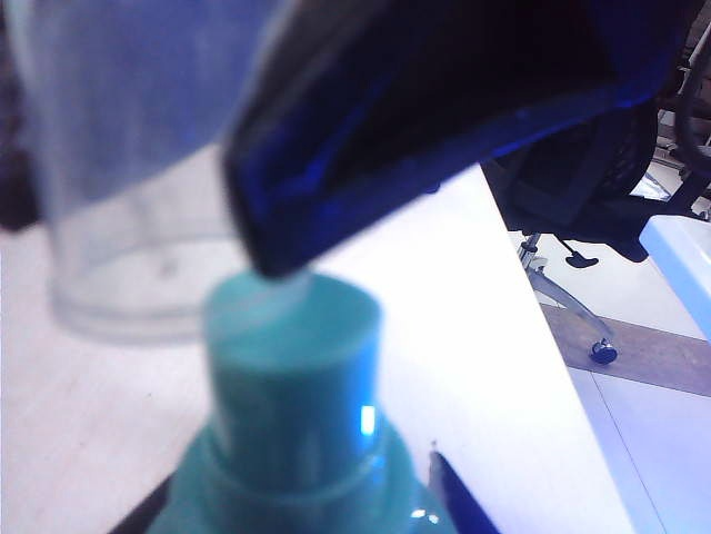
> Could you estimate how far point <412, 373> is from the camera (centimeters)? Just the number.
20.4
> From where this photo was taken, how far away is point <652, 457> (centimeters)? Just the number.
108.8
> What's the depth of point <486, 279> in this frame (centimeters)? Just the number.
27.8
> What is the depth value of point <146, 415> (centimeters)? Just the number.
15.9
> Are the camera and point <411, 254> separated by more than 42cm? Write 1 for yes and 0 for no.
0
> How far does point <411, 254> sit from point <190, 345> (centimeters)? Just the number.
13.4
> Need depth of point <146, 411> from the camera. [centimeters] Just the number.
16.0
